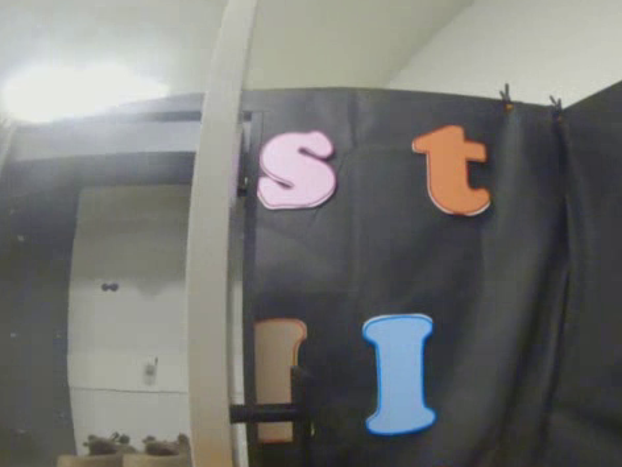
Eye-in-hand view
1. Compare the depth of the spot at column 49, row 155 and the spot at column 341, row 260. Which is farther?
Checking the spot at column 49, row 155 against the spot at column 341, row 260, the farther from the camera turns out to be the spot at column 341, row 260.
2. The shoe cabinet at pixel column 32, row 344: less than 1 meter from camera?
Yes.
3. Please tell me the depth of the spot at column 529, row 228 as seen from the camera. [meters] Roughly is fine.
The camera sees the spot at column 529, row 228 at a depth of 0.90 meters.
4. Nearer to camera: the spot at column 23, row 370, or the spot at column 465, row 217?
In the depth comparison of the spot at column 23, row 370 and the spot at column 465, row 217, the closer one is the spot at column 23, row 370.
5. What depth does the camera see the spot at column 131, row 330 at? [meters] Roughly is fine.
In camera coordinates, the spot at column 131, row 330 has a depth of 0.72 meters.
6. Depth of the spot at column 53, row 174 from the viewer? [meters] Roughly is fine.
Looking through the camera, the spot at column 53, row 174 is about 0.61 meters away.
